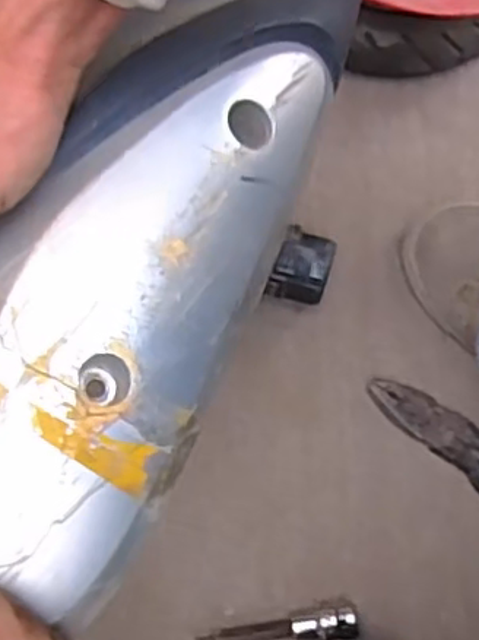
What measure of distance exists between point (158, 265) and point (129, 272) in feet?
0.04

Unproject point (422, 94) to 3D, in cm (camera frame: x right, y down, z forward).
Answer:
(13.8, -17.1, 66.2)

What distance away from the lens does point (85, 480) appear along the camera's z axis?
1.099 ft

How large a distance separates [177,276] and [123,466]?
0.271 ft

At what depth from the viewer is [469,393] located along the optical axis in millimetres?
592

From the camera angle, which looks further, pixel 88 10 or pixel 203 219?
pixel 203 219

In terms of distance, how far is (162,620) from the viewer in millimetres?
525

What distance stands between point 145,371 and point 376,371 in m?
0.28

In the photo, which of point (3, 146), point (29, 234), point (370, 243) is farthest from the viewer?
point (370, 243)

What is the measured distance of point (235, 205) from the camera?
38.0cm

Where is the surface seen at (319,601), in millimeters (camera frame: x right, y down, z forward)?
(50, 178, 541)

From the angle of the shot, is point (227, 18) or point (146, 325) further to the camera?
point (227, 18)

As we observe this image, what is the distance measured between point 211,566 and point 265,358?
14.3 cm

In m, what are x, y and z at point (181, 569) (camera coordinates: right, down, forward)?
(-0.037, 0.158, 0.536)

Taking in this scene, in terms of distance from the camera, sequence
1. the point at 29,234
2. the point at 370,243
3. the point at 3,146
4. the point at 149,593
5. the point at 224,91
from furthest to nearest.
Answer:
the point at 370,243 → the point at 149,593 → the point at 224,91 → the point at 29,234 → the point at 3,146

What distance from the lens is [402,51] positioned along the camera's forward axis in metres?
0.62

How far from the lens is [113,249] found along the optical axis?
1.142 feet

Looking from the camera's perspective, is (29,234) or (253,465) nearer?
(29,234)

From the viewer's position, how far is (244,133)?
1.287 ft

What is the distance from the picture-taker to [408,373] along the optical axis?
59.6 cm

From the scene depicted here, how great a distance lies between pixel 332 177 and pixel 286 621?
0.999 ft

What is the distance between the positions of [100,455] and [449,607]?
0.31 meters

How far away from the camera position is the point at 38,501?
0.32m
